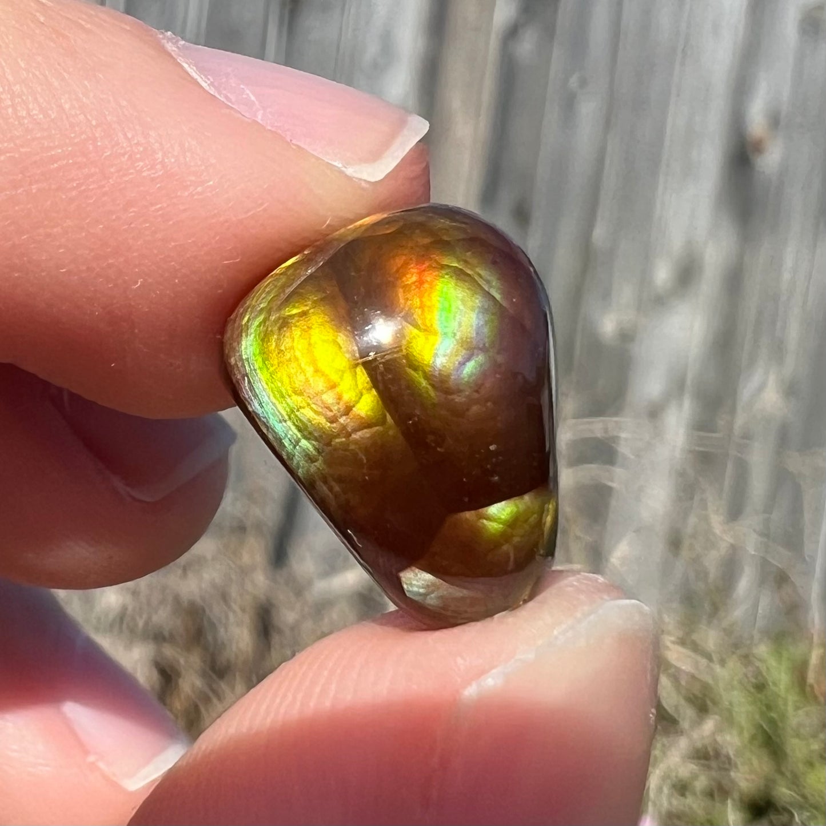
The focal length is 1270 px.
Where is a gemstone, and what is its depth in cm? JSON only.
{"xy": [413, 402], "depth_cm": 5.8}
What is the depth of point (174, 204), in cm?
6.8
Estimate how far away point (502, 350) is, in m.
0.06
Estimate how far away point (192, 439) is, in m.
0.09
